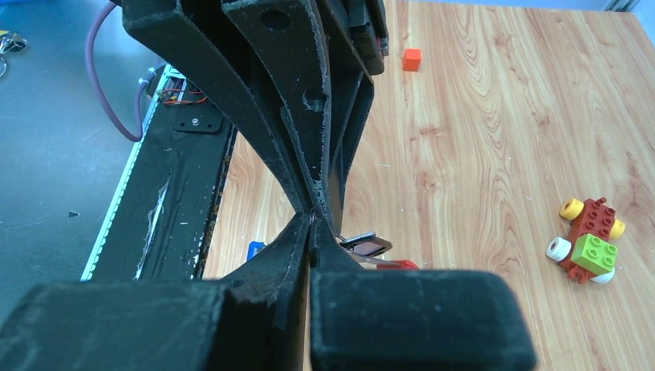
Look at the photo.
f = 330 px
[INFO] depth reading for the spot at (x=66, y=342): 1.2 inches
[INFO] the spot at (x=608, y=64) depth estimate: 22.3 inches
[INFO] the spot at (x=493, y=163) camera distance: 18.4 inches
